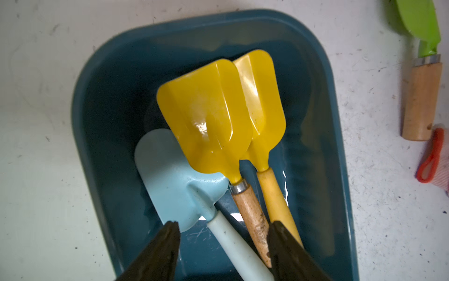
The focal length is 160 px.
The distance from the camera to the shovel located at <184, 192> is 0.151 metres.
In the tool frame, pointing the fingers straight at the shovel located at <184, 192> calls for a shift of 0.038 metres left and 0.023 metres down.
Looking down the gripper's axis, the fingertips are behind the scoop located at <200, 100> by 0.059 metres.
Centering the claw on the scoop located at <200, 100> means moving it 0.018 metres left and 0.059 metres up.
